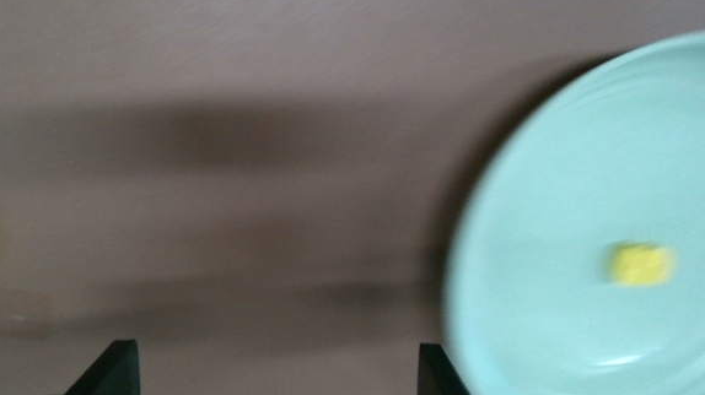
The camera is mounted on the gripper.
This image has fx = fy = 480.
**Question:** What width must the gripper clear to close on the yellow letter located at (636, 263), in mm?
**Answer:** approx. 19 millimeters

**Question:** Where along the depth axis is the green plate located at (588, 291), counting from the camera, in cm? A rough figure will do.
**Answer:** approx. 22 centimeters

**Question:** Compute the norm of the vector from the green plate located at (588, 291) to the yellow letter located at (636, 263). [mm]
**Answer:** approx. 24 millimeters

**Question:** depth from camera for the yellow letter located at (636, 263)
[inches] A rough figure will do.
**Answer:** approx. 8 inches

